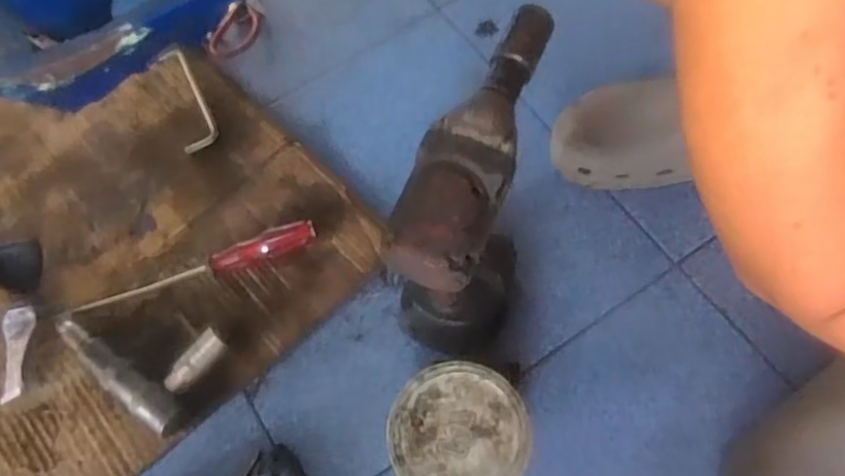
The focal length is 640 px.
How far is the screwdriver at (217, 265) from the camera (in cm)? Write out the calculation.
Edge pixels: (69, 313), (314, 226)
Physical span parallel to the image plane ≈ 24.6 cm
Apparent span = √((314 - 69)² + (313 - 226)²) = 260 px
Distance from the camera = focal length · physical span / apparent span = 640 · 24.6 / 260 = 60.6 cm
